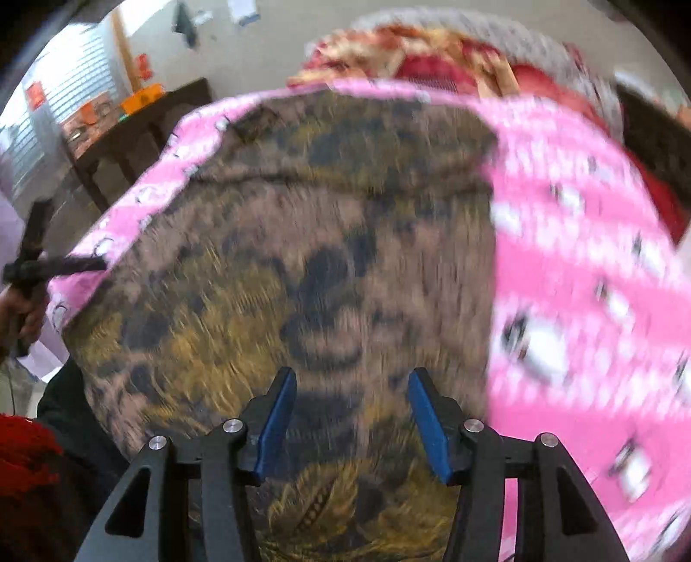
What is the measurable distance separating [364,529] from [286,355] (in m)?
0.104

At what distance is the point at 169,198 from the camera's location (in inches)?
13.21

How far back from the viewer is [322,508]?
95 mm

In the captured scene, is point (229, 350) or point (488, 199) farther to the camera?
point (488, 199)

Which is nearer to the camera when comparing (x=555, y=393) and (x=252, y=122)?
(x=555, y=393)

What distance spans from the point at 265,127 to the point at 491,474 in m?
0.499

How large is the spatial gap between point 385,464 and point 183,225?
31.5 centimetres

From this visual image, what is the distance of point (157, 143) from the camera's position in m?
1.364

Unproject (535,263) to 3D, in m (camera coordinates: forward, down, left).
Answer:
(0.166, -0.031, -0.145)

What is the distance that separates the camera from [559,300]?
144 millimetres

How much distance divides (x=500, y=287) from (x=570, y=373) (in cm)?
7.4

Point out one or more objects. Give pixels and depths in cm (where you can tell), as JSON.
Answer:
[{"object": "garment", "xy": [302, 260], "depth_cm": 19.3}, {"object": "dark wooden table", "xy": [130, 126]}]

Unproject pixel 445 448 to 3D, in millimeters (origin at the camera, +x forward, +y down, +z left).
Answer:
(66, 43, -29)

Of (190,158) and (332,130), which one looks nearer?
(332,130)

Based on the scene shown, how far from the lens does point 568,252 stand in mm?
173

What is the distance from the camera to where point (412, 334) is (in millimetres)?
143

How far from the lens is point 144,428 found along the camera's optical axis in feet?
0.374

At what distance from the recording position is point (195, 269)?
210 millimetres
